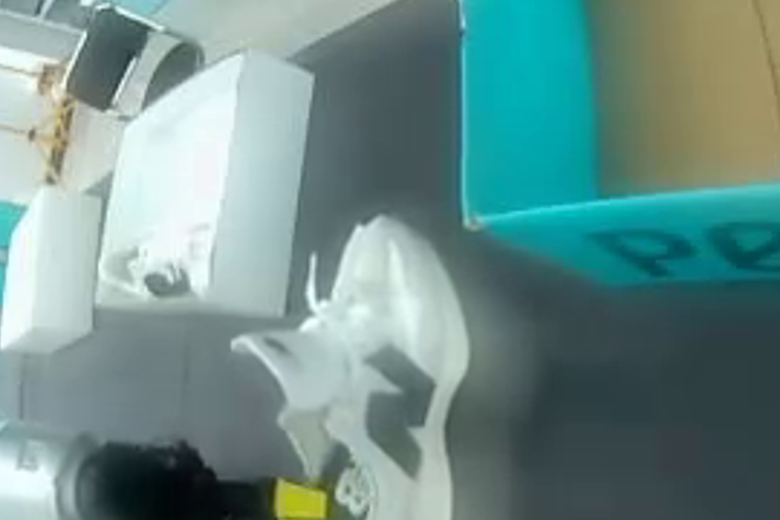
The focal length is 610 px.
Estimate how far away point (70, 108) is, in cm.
422.3
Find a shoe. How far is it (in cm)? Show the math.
Position in the image: (368, 374)
Edge pixels: (282, 423), (465, 369)
Apparent size = sqrt((465 - 282)^2 + (423 - 369)^2) = 191 px
Actual size ≈ 14.7 cm
Distance = focal length * actual size / apparent size = 610 * 14.7 / 191 = 46.9 cm
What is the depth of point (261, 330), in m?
0.699
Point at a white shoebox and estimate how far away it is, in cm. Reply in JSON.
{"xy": [183, 186], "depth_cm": 73.8}
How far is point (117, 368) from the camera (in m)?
1.048
